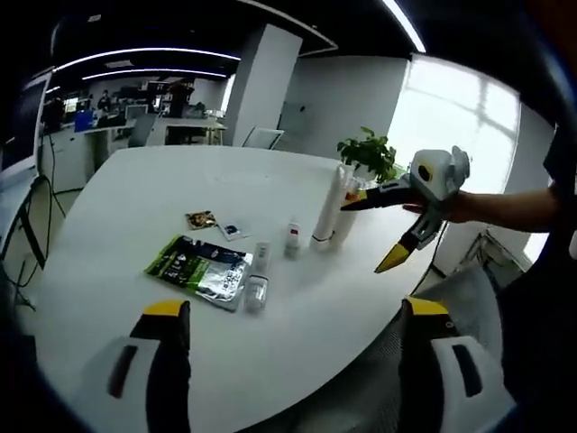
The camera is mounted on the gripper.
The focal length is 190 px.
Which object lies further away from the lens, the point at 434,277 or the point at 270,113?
the point at 270,113
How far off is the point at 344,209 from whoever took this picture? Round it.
0.3 m
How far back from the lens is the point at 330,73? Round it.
2.7 m
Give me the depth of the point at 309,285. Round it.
0.3 m
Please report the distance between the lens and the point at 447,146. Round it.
1.7 m
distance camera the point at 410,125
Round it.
2.0 m
